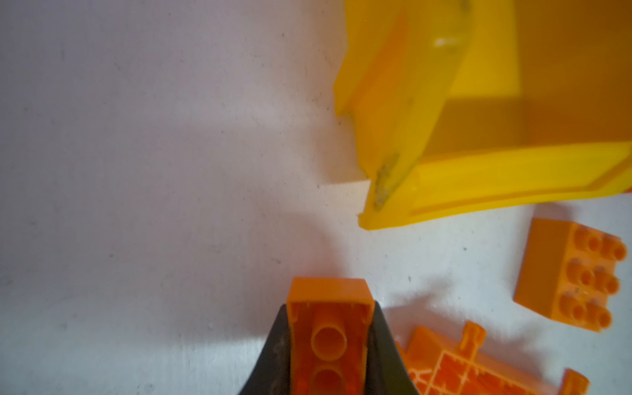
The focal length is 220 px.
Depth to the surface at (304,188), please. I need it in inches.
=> 4.4 inches, roughly.
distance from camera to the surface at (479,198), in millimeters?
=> 89 millimeters from the camera.
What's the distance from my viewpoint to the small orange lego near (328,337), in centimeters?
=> It's 7.7 centimeters away.
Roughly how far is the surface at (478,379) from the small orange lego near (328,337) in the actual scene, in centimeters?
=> Roughly 8.3 centimeters in a straight line.
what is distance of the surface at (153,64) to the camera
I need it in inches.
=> It's roughly 4.0 inches from the lens.
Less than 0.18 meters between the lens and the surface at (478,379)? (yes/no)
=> Yes
